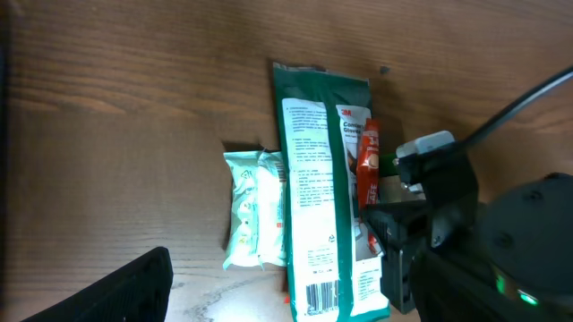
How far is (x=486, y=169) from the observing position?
42.7 centimetres

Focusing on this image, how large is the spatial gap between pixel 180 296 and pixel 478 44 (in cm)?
53.3

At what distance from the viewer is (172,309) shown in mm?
302

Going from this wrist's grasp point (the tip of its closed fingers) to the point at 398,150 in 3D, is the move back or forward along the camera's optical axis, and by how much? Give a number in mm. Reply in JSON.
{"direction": "forward", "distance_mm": 135}

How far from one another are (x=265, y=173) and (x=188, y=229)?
0.337 ft

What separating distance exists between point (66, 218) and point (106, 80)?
14.4 cm

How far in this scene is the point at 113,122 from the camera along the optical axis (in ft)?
0.97

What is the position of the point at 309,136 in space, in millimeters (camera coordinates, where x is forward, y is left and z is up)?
(304, -21, 26)

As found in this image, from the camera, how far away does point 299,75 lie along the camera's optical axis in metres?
0.33

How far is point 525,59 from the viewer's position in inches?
18.28

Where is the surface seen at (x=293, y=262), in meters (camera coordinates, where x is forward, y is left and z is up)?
(0.289, -0.004, -0.100)

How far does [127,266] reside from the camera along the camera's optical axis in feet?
0.26

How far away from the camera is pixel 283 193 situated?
305 millimetres

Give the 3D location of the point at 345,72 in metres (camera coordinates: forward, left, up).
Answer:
(0.373, -0.072, 0.114)

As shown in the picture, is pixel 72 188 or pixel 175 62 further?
pixel 175 62

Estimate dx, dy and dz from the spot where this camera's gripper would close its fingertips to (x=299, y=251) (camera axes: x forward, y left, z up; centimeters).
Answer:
(19.4, -1.1, -5.6)

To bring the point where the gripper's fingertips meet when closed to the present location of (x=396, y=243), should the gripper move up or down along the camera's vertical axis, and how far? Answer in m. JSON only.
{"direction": "down", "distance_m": 0.031}

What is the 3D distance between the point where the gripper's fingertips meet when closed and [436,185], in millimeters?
159

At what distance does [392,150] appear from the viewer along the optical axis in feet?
1.26

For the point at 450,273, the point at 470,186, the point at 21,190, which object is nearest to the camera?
the point at 450,273

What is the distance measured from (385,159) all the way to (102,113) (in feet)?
1.03

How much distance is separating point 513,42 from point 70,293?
67.8 centimetres

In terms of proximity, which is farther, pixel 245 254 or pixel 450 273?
pixel 245 254

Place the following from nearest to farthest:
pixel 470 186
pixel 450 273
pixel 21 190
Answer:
1. pixel 450 273
2. pixel 470 186
3. pixel 21 190

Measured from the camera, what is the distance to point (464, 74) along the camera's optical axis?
1.403 feet

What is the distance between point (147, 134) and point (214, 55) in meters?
0.12

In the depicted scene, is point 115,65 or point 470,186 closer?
point 470,186
